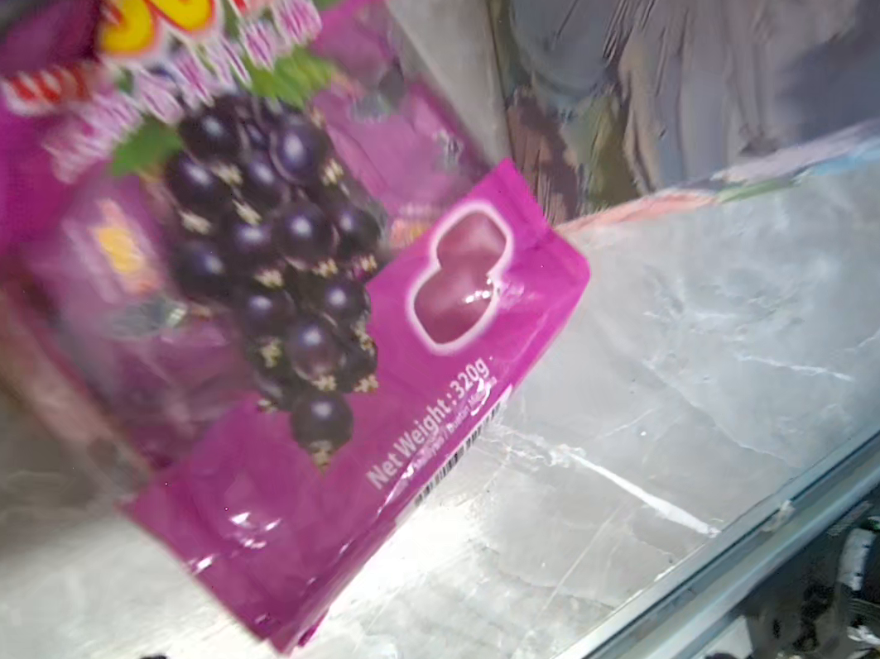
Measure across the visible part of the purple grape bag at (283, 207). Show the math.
Physical size: about 11.7 cm
Opposite edges: (33, 408), (431, 89)
Apparent size = sqrt((431 - 33)^2 + (408 - 89)^2) = 510 px
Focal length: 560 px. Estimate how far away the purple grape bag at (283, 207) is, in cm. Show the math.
Depth = focal length * physical size / apparent size = 560 * 11.7 / 510 = 12.8 cm
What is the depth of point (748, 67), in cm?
13.0
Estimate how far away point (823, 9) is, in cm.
11.3
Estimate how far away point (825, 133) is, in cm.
12.2
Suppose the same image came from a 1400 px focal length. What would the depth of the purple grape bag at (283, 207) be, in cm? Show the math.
Depth = focal length * physical size / apparent size = 1400 * 11.7 / 510 = 32.1 cm
